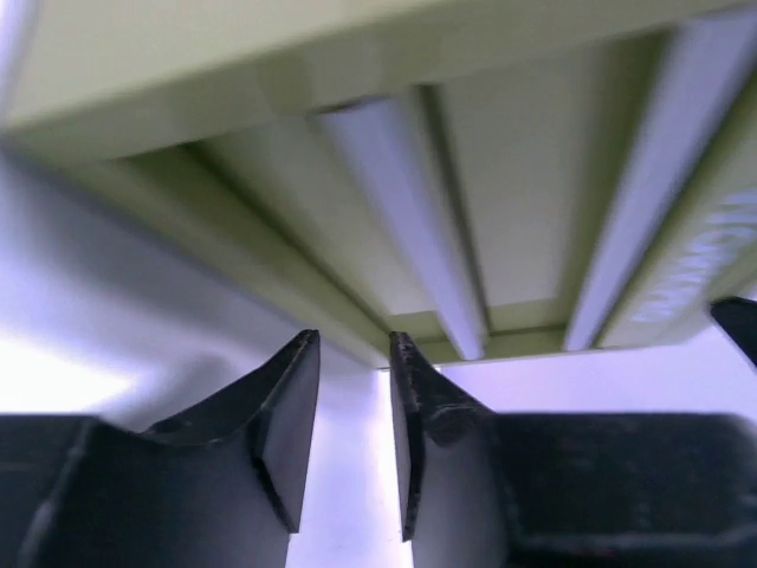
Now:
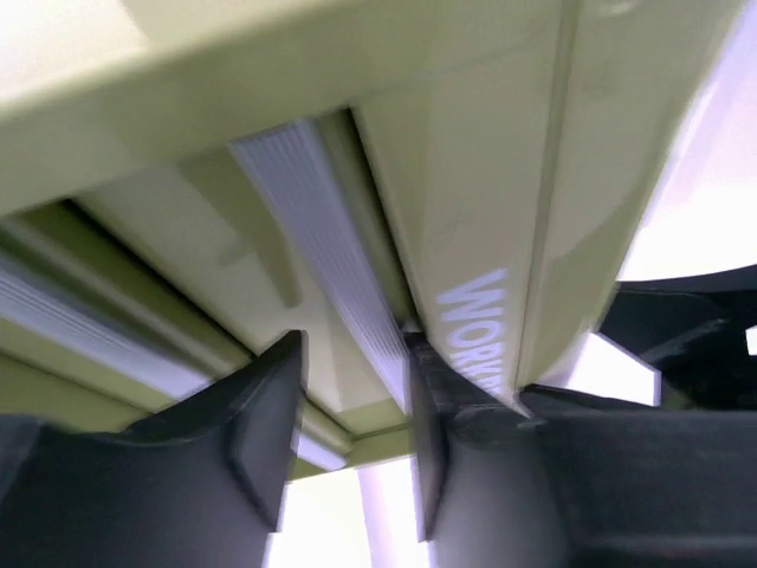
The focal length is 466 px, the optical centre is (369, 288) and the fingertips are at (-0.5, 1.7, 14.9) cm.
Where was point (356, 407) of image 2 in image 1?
[510, 304]
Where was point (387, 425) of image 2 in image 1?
[527, 325]
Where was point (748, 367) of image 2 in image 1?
out of view
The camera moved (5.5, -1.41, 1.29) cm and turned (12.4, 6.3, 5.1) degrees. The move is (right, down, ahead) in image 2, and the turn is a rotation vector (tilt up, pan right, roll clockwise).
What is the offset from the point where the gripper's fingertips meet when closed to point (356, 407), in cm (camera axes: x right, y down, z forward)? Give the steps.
In image 1: (510, 304)
Lens distortion: small
With the camera's turn undone = (510, 304) rotated by (-12.4, -6.3, -5.1) degrees = (464, 395)
Parallax in x = 464 - 356 = 108 px
Pixels from centre = 464 - 369 = 95 px
Depth = (focal length × move right - pixels from centre × move ahead) / parallax = (466 × 5.5 - 95 × 1.29) / 108 = (2563 - 122.55) / 108 = 2440.45 / 108 = 22.6 cm
Right of the camera = (x - centre x) × depth / focal length = (356 - 369) × 22.6 / 466 = -0.6 cm
Down from the camera = (y - centre y) × depth / focal length = (407 - 288) × 22.6 / 466 = 5.8 cm
From the fingertips = (right, down, depth) - fingertips = (-0.6, 5.8, 22.6) - (-0.5, 1.7, 14.9) = (-0.1, 4.1, 7.7) cm
If I closed now, would that point be between the fingertips? no
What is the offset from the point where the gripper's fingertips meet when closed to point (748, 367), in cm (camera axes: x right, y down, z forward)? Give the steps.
In image 1: out of view, so can't triangulate
Depth ≈ 21.0 cm
Right of the camera ≈ 17.3 cm
Down from the camera ≈ 3.6 cm
From the fingertips = (right, down, depth) - fingertips = (17.3, 3.6, 21.0) - (-0.5, 1.7, 14.9) = (17.8, 1.9, 6.1) cm
If I closed now, would that point be between the fingertips? no
